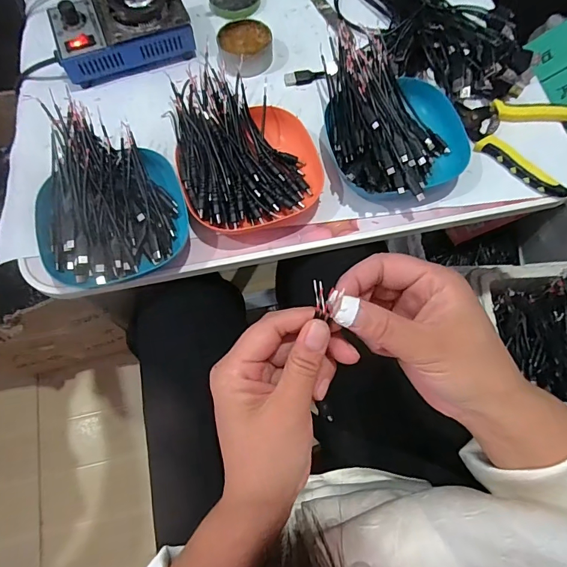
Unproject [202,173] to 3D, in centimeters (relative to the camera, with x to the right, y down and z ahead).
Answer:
(-7.8, -10.6, 40.1)

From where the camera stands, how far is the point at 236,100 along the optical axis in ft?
1.40

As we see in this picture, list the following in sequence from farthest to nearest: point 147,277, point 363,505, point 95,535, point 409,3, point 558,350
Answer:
1. point 95,535
2. point 558,350
3. point 409,3
4. point 147,277
5. point 363,505

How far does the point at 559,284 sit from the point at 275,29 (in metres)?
0.53

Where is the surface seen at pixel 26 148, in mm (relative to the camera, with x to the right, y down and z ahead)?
(-288, -152, 463)

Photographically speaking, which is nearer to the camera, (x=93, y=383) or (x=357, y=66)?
(x=357, y=66)

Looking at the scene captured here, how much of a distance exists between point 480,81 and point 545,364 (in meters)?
0.39

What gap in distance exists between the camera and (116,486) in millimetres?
849

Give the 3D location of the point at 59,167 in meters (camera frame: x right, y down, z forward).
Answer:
(-0.218, -0.112, 0.401)

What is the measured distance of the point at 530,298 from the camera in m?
0.63

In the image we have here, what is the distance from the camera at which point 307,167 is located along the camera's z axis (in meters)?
0.43

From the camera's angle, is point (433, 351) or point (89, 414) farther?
point (89, 414)

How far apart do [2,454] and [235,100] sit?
0.85 metres

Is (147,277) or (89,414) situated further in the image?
(89,414)

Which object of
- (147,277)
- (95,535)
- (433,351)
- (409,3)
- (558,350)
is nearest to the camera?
(433,351)

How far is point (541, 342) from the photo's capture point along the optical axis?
1.955 feet

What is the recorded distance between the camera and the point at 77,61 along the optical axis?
18.11 inches

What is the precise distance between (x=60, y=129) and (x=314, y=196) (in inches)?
10.15

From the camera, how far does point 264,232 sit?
41.0 cm

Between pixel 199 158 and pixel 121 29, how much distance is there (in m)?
0.20

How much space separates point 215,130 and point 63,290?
0.21m

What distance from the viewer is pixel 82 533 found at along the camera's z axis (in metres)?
0.79

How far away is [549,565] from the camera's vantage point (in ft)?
0.71
